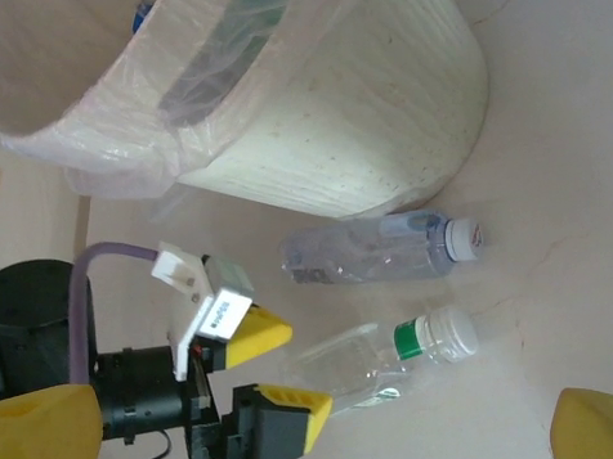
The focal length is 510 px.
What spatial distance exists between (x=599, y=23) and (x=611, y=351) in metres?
0.241

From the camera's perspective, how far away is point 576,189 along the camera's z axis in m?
0.361

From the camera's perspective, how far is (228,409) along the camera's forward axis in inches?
21.33

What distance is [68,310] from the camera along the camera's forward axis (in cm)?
27.4

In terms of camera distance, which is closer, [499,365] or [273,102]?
[273,102]

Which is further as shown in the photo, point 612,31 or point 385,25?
point 612,31

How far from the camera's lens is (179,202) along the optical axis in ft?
2.195

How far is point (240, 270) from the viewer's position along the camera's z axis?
13.21 inches

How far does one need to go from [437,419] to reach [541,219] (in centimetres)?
17.5

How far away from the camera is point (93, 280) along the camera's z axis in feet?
2.564

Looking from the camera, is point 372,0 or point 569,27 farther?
point 569,27

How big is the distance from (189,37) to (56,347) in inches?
7.07

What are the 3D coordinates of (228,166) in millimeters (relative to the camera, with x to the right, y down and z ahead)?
(-45, -37, 296)

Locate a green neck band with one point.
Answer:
(408, 338)

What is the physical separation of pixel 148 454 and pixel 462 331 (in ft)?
1.446

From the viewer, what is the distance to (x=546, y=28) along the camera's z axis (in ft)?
1.306

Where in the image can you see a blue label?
(375, 251)

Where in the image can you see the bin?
(348, 103)

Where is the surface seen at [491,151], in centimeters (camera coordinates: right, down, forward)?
(15.1, -6.4, 40.8)

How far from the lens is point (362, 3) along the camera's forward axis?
25.6 centimetres
